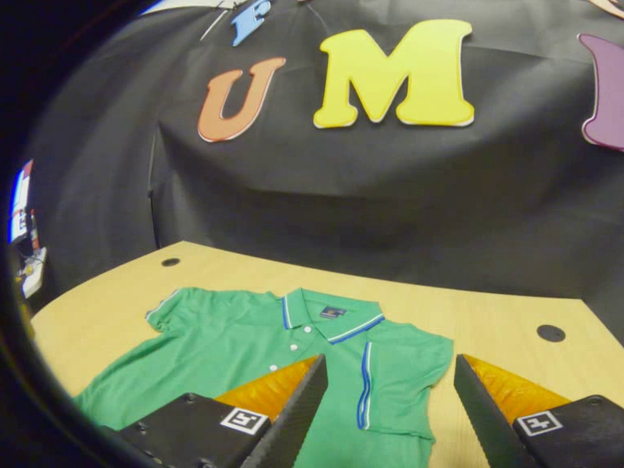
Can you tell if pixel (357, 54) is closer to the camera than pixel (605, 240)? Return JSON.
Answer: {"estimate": false}
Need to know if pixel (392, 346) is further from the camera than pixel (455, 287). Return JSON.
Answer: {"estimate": false}
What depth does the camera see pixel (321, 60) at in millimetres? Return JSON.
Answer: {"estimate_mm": 512}
